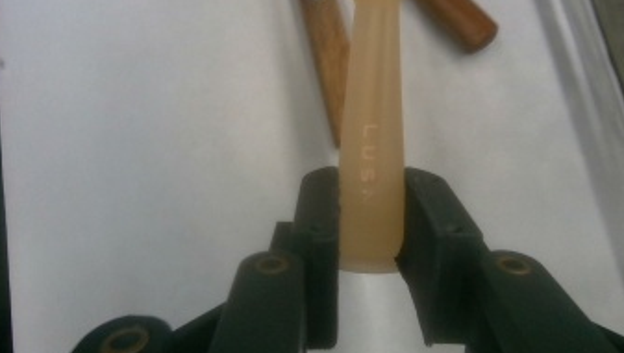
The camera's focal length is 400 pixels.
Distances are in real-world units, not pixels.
Measure the straight-line distance from the point at <95, 222> to the point at <210, 52>. 7.6 cm
Give a pixel on the beige plastic spoon, and its distance along the optical axis in cm. <371, 128>, 8.0 cm
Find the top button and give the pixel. The camera can't see the top button from here.
